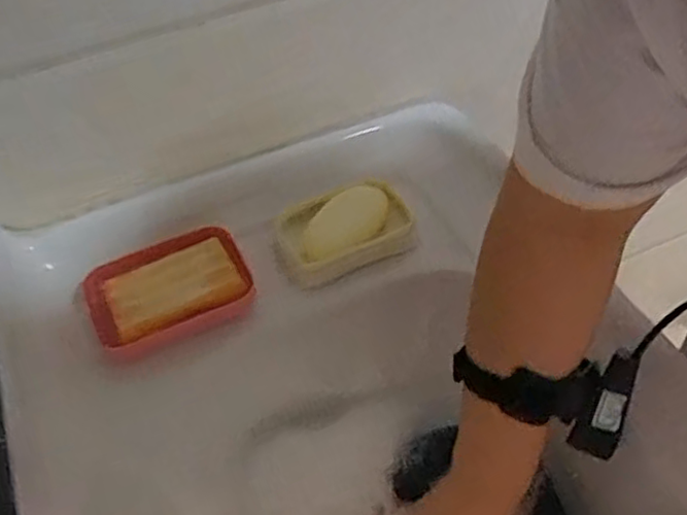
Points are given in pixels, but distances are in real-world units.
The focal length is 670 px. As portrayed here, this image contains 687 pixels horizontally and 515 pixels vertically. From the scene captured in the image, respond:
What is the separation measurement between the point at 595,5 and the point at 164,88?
1.232 feet

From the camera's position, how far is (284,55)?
584 mm

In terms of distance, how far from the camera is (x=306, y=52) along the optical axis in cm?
59.0

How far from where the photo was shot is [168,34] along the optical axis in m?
0.521

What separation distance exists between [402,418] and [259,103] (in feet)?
0.996

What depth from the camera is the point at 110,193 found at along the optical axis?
589 millimetres

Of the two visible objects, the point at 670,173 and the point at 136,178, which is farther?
the point at 136,178

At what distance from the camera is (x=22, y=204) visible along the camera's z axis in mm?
557

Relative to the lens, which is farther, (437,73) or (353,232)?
(437,73)

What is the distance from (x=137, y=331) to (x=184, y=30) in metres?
0.240

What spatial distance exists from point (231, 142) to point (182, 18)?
12.8 cm

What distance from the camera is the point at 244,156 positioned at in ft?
2.056

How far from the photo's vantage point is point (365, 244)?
1.879 ft

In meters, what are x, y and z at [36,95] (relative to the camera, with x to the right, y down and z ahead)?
(-0.237, -0.125, 0.510)

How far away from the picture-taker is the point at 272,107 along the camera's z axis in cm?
61.0

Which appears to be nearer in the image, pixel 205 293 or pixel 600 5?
pixel 600 5

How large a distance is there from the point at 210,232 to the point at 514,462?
30.9 centimetres

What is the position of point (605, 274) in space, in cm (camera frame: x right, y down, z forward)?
(16.5, 1.1, 42.5)

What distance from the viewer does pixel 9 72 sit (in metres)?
0.487

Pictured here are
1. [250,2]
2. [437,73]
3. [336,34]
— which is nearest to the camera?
[250,2]

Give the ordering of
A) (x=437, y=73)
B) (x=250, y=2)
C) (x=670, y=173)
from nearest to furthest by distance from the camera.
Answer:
(x=670, y=173)
(x=250, y=2)
(x=437, y=73)

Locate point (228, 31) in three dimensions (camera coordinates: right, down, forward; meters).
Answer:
(-0.094, -0.185, 0.544)

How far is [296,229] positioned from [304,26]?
17.5cm
